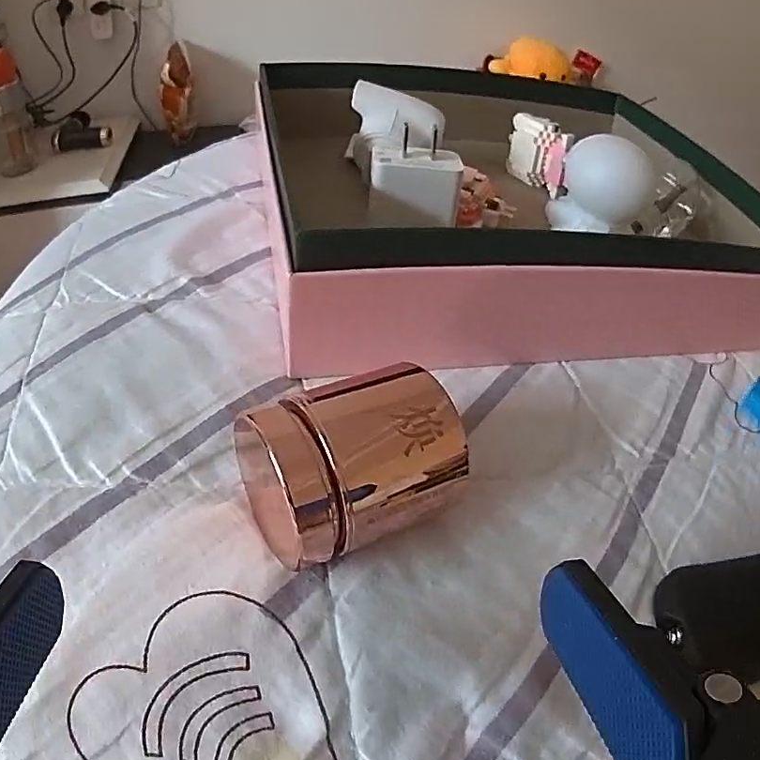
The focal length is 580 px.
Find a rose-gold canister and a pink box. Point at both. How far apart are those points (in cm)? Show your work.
Rose-gold canister: at (354, 467), depth ≈ 13.7 cm
Pink box: at (546, 317), depth ≈ 20.2 cm
Gap across the image ≈ 9.3 cm
Depth gap = 20.2 - 13.7 = 6.5 cm
Total distance = √(gap across the image² + depth gap²) = √(9.3² + 6.5²) = 11.3 cm
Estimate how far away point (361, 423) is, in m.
0.142
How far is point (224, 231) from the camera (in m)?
0.280
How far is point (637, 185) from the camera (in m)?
0.219
